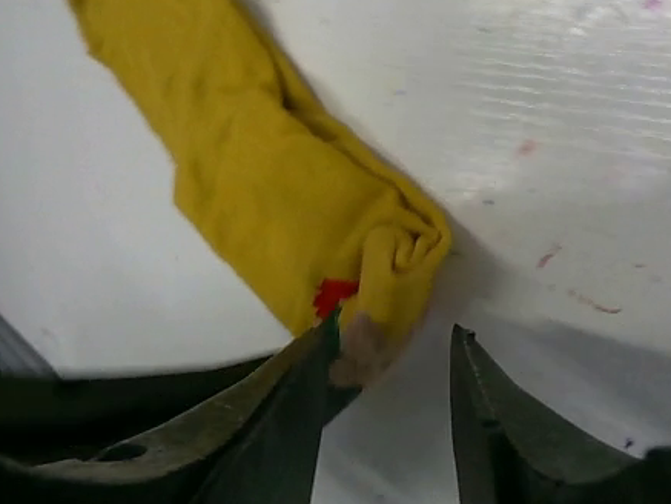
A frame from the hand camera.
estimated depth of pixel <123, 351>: 38.7 cm
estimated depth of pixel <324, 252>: 19.3 cm
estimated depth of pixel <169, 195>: 28.9 cm
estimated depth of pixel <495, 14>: 14.2 cm
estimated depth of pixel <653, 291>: 12.8 cm
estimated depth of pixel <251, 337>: 26.6 cm
